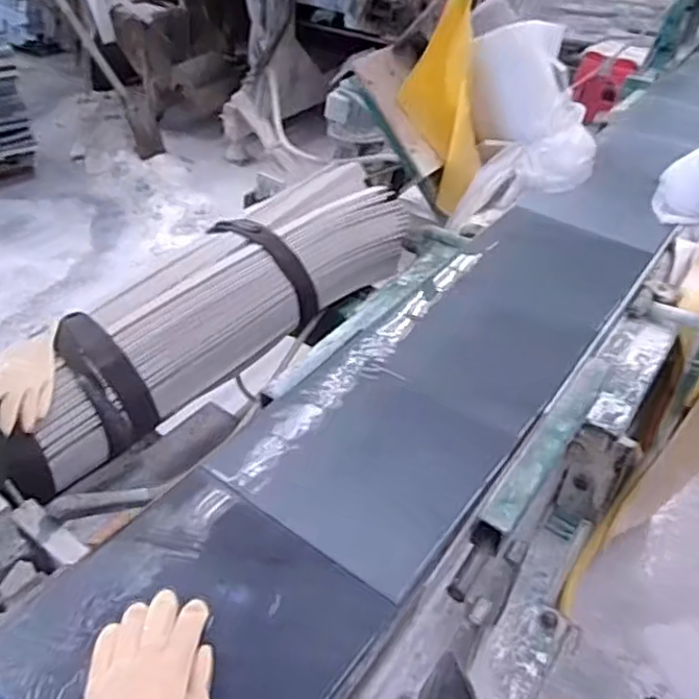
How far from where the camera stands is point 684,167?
134.5 cm

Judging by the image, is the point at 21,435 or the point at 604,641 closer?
the point at 21,435

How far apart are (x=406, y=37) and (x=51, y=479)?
117.5cm

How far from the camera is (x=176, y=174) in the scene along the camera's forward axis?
2.797m

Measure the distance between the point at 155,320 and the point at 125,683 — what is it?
0.652 meters

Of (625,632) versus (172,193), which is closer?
(625,632)

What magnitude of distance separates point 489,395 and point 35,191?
2.164 metres

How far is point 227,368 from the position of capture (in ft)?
3.875

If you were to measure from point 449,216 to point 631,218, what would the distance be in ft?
1.301

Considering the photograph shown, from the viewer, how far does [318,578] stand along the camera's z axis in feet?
2.300

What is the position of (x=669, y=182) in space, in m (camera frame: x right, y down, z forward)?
(0.681, -0.357, 1.387)

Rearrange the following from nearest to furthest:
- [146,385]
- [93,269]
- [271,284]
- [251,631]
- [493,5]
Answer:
[251,631] < [146,385] < [271,284] < [493,5] < [93,269]

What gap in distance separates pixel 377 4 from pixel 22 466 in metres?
2.334

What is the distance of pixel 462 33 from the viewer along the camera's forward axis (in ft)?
4.500

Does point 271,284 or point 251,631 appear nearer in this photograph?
point 251,631

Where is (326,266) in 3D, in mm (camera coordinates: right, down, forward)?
(-45, -161, 1264)

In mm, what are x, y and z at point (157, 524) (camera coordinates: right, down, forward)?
(-220, 200, 747)

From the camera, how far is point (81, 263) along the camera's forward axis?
2.302 m

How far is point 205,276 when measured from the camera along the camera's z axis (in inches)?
46.24

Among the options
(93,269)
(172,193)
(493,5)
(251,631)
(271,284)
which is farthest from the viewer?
(172,193)

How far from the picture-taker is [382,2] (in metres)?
2.570

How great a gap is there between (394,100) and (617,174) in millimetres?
523

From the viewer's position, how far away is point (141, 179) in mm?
2667
